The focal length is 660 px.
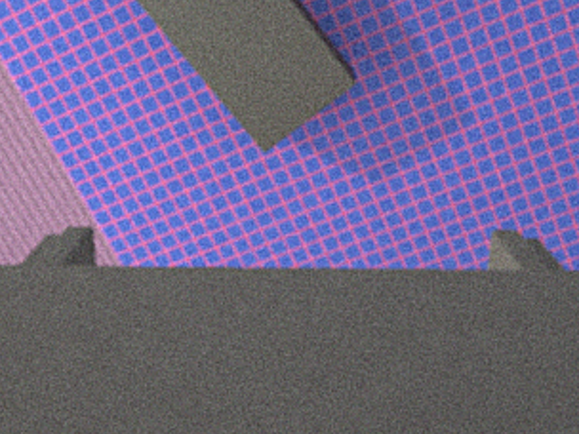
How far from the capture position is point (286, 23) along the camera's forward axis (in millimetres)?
368

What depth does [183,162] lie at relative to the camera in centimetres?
45.5

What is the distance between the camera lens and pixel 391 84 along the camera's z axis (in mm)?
426

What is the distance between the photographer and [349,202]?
0.461 metres

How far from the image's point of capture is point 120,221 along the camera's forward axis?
47.6 cm

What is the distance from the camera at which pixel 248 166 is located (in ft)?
1.489

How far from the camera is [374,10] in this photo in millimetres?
408

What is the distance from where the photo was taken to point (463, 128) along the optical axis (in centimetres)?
43.6

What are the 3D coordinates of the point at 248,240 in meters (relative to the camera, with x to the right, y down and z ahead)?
(-0.030, 0.016, 0.476)

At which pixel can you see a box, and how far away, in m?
(223,6), 0.366 m
